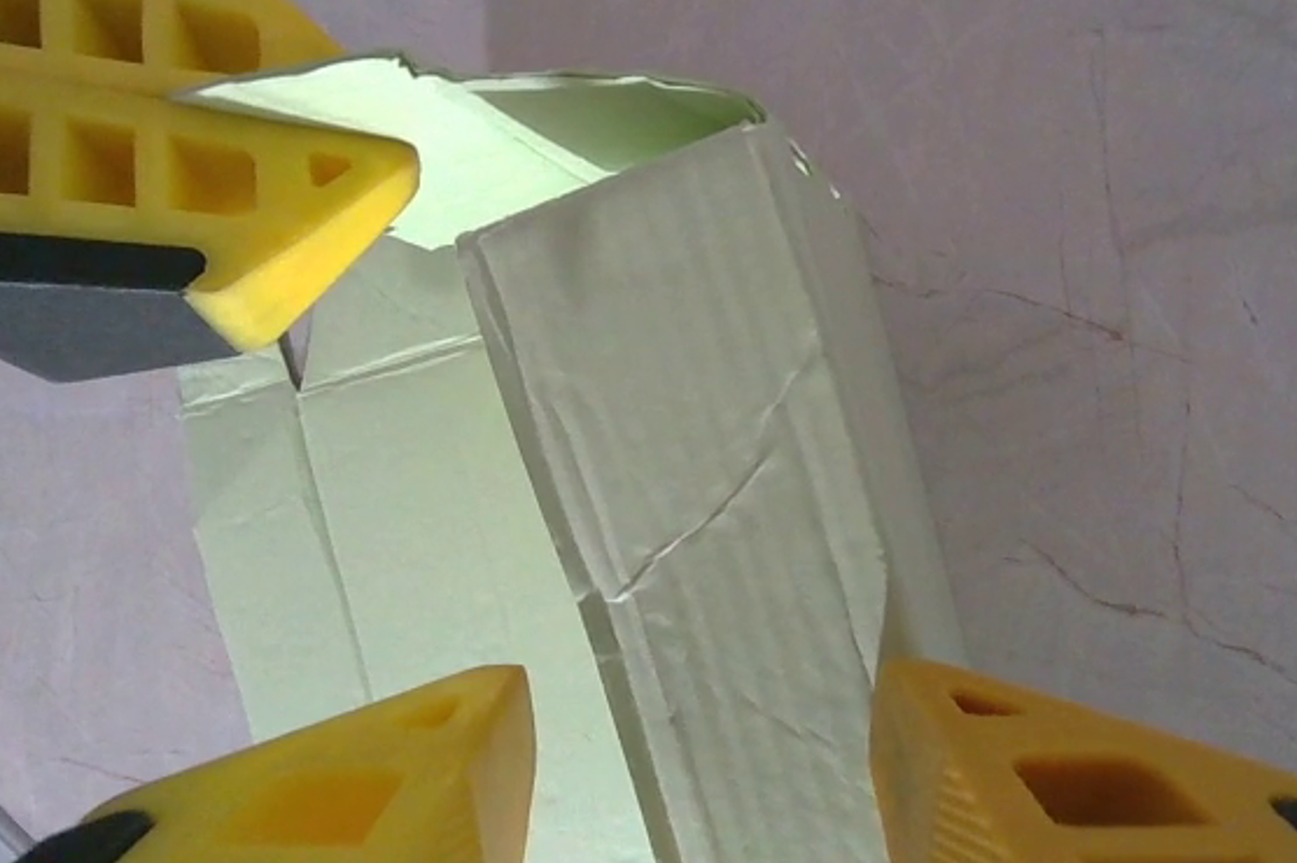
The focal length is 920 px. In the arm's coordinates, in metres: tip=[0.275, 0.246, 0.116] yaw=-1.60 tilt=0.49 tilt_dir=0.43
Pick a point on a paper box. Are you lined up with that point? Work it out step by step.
Paper box: at (700, 483)
Going straight down, the gripper lands at: (724, 680)
Gap right in the image ~ -0.003 m
Gap up in the image ~ 0.022 m
Image right, in the arm's axes = (cos(yaw), sin(yaw)) = (cos(-1.60), sin(-1.60)) = (-0.029, -1.000)
Image up, in the arm's axes = (-sin(yaw), cos(yaw)) = (1.000, -0.029)
Move = gap right * image right + gap up * image up = -0.003 * (-0.029, -1.000) + 0.022 * (1.000, -0.029) = (0.022, 0.002) m
New position = tip + move = (0.275, 0.246) + (0.022, 0.002) = (0.297, 0.248) m
Length of the move = sqrt(0.022**2 + 0.002**2) = 0.022 m
Lined up (within 0.02 m)? 0.022 >= 0.02, so no
